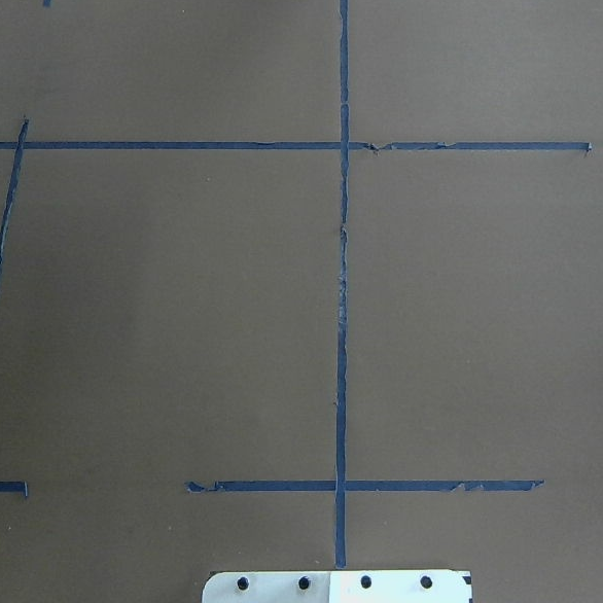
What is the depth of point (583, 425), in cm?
78.3
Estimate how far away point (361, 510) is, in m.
0.746
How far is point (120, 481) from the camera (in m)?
0.758
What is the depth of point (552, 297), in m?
0.830
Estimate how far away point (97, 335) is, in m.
0.811
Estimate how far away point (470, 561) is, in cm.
73.4
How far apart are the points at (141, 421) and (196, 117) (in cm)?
37.4
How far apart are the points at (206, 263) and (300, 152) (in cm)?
18.1
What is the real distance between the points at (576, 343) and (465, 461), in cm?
18.7
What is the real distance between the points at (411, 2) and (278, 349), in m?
0.504
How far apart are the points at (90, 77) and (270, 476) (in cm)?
55.5
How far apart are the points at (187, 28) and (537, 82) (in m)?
0.471
